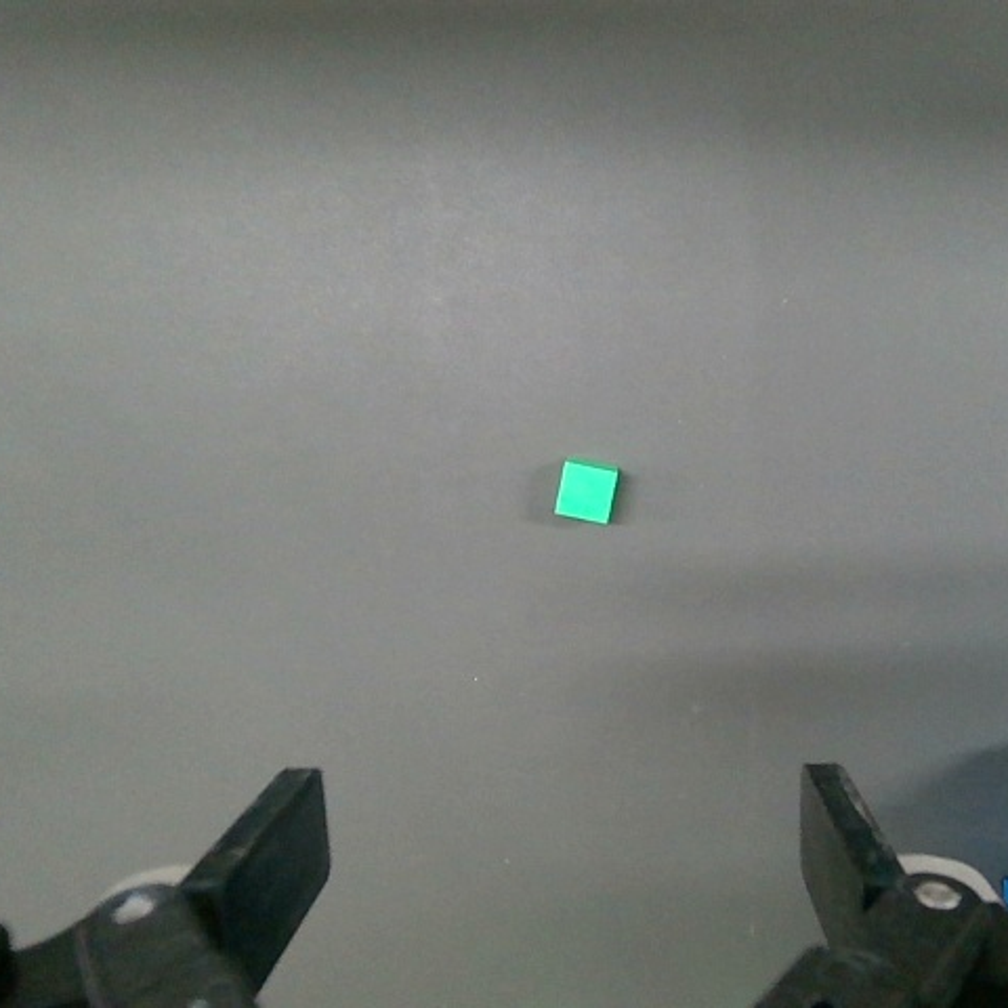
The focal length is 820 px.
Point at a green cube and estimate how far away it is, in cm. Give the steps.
Position in the image: (586, 492)
Edge pixels: (556, 486), (618, 497)
Size in the image = √((618 - 556)² + (497 - 486)²) = 63 px
Real size ≈ 4.3 cm
Depth = focal length · real size / size in the image = 820 · 4.3 / 63 = 56.0 cm
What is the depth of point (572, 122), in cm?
53.0
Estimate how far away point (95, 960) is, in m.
0.097
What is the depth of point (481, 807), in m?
0.601
